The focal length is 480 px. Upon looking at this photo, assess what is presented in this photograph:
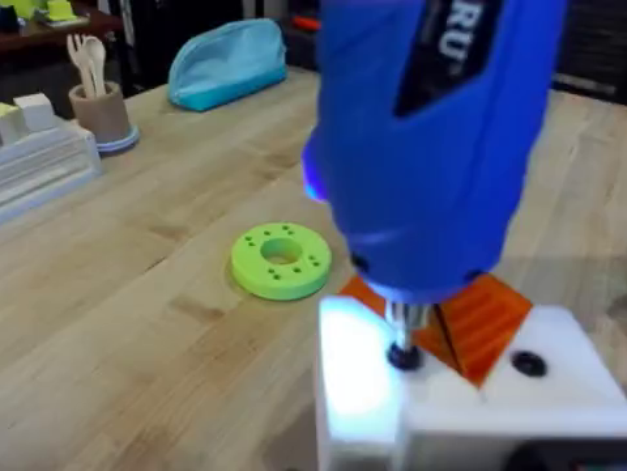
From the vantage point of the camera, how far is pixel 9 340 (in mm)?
347

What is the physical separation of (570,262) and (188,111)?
20.65 inches

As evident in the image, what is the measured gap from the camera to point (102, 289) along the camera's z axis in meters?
0.395

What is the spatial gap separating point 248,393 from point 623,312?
12.85 inches

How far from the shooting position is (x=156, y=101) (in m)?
0.711

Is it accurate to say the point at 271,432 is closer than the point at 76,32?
Yes

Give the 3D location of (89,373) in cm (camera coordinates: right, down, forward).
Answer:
(-15.8, 9.7, 32.9)

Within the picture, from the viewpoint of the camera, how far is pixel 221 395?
1.058 ft

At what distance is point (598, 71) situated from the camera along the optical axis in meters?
1.522

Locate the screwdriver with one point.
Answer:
(438,145)

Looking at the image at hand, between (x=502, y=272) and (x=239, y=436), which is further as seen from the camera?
(x=502, y=272)

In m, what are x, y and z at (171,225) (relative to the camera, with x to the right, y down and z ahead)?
(-0.142, -0.010, 0.470)

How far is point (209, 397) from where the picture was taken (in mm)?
321

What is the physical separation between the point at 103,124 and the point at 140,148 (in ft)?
0.171

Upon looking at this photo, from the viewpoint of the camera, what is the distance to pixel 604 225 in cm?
52.0

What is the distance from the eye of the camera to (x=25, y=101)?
49.3 cm

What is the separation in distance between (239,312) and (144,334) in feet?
0.247

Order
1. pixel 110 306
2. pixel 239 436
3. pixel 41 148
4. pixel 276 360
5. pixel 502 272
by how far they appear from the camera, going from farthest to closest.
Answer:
pixel 41 148 → pixel 502 272 → pixel 110 306 → pixel 276 360 → pixel 239 436
